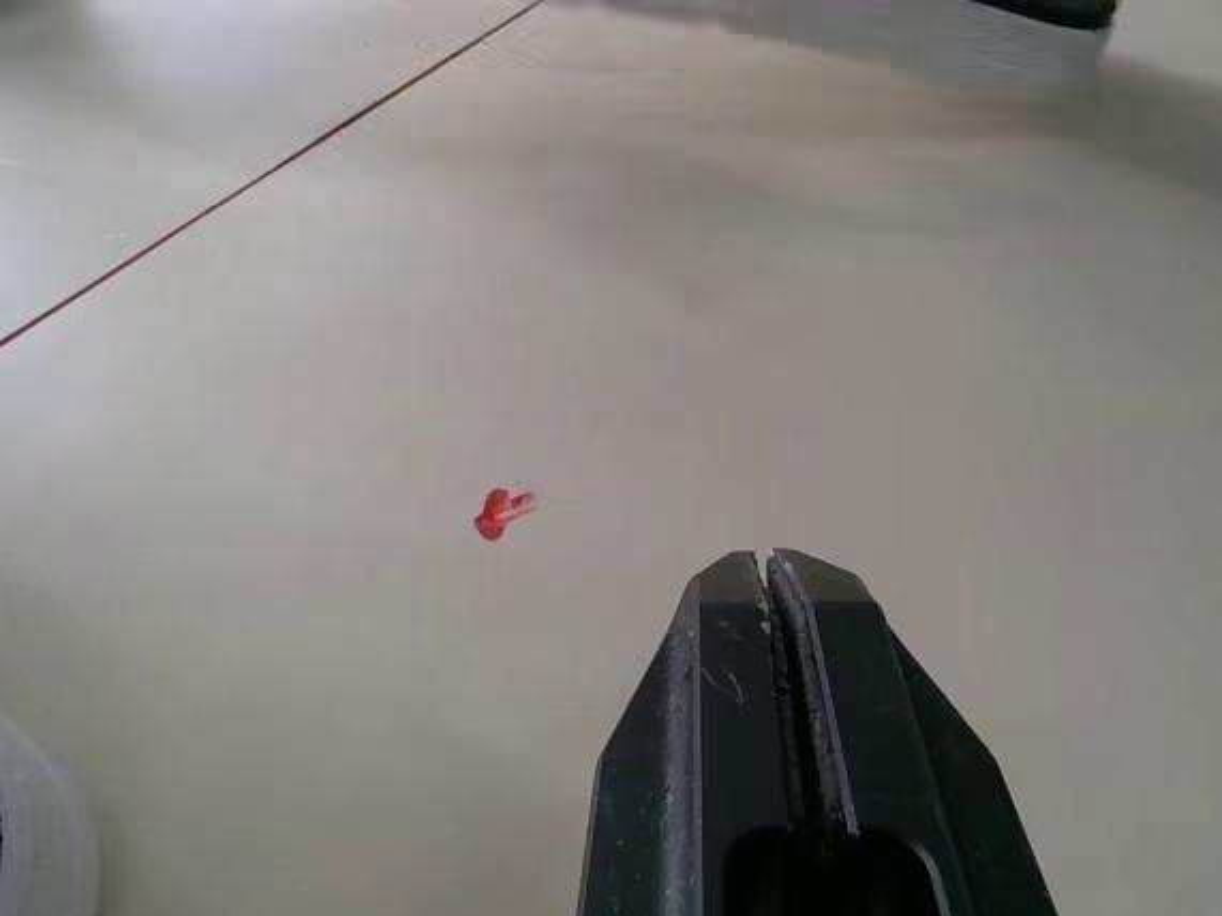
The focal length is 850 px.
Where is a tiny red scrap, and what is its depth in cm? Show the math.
Pixel: (497, 512)
Edge pixels: (478, 530), (520, 491)
Size in the image = √((520 - 478)² + (530 - 491)²) = 57 px
Actual size ≈ 1.3 cm
Distance from the camera = focal length × actual size / size in the image = 850 × 1.3 / 57 = 19.4 cm
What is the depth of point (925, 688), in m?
0.071
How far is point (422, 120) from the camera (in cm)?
27.6
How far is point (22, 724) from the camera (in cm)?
15.1
